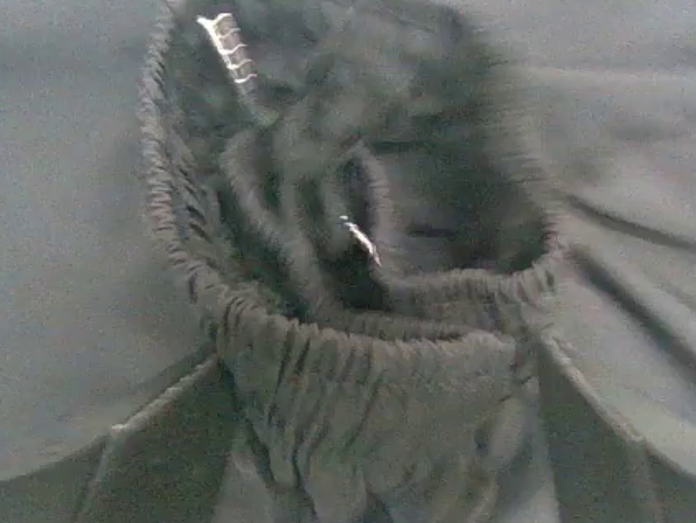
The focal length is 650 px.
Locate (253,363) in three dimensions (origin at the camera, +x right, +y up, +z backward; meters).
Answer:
(-0.018, -0.019, -0.124)

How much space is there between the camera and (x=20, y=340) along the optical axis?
205 millimetres

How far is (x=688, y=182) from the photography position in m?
0.212

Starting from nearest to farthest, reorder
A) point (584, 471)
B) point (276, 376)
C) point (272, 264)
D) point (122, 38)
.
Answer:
point (584, 471) < point (276, 376) < point (272, 264) < point (122, 38)

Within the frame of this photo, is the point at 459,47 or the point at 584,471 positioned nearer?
the point at 584,471

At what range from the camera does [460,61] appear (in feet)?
0.522

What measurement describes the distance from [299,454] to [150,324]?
9.1 cm

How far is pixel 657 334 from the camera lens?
205mm

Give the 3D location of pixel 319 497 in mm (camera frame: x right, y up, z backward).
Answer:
(-6, -53, -144)

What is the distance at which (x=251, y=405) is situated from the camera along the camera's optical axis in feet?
0.436

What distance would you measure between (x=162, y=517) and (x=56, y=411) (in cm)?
12.2

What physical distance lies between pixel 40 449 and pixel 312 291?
0.072m

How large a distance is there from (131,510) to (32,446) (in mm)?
16

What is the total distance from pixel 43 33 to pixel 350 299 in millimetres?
121

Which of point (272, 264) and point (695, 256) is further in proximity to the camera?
point (695, 256)

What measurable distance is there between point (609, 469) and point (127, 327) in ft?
0.526

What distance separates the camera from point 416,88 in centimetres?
16.4

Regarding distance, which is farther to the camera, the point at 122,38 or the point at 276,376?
the point at 122,38

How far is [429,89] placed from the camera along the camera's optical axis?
16.4 cm

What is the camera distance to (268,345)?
0.122 meters

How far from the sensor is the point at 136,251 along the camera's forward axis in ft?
0.677

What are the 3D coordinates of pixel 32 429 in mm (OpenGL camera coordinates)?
(-98, -53, -210)

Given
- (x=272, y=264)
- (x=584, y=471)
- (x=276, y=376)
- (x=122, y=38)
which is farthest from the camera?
(x=122, y=38)
